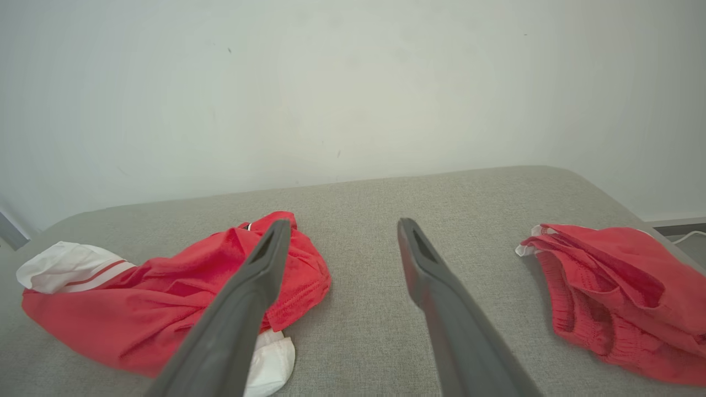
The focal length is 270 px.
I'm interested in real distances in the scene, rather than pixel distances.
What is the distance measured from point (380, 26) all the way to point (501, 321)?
1.669ft

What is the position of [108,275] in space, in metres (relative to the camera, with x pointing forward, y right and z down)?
(0.285, -0.265, 0.087)

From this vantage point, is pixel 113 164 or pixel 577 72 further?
pixel 113 164

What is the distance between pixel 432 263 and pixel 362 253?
243mm

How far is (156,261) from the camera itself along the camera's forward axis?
28.1cm

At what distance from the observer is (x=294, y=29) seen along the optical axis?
509 mm

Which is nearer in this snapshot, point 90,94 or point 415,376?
point 415,376

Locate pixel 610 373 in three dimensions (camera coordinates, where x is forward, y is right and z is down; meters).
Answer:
(0.200, 0.202, 0.140)

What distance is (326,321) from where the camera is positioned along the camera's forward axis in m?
0.26

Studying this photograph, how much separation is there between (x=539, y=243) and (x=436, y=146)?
38.7 centimetres

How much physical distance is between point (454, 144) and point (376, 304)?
457 millimetres

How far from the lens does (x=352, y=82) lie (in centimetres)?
55.3

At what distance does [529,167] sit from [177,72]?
2.386 feet

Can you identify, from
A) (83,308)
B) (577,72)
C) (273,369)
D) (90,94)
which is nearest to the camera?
(273,369)

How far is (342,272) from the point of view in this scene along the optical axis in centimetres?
30.4

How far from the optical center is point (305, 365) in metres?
0.23

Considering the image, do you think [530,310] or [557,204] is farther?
[557,204]

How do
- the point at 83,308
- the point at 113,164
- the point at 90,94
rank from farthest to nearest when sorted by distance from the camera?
the point at 113,164 → the point at 90,94 → the point at 83,308

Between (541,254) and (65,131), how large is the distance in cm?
100.4

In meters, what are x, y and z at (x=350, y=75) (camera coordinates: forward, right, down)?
(0.546, -0.003, -0.243)

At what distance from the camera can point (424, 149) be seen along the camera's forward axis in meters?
0.62

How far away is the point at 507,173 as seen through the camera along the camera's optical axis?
467 millimetres

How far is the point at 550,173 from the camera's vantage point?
46.4cm
